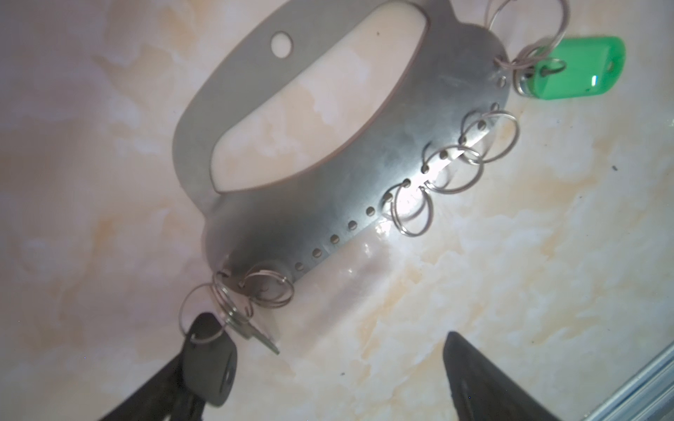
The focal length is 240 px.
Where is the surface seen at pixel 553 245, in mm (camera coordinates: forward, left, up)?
(134, -129, -19)

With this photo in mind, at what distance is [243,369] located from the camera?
124mm

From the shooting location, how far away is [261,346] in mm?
122

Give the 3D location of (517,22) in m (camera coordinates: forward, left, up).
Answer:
(0.098, -0.079, 0.073)

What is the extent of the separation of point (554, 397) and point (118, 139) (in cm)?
30.4

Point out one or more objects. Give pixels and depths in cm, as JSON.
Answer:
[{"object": "black tag", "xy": [208, 364], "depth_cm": 8.8}]

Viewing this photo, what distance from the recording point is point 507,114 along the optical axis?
0.356 feet

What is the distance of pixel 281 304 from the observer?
117 millimetres

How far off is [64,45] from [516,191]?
193 millimetres

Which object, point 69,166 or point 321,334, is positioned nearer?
point 69,166

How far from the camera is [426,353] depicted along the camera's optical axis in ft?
0.465

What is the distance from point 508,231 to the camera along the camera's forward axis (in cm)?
12.7

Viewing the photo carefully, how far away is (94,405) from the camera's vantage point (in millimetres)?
117

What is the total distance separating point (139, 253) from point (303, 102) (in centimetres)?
9.0

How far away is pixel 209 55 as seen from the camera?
8.5 centimetres

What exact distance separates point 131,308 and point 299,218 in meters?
0.085

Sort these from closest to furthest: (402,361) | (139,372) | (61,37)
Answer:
(61,37) < (139,372) < (402,361)
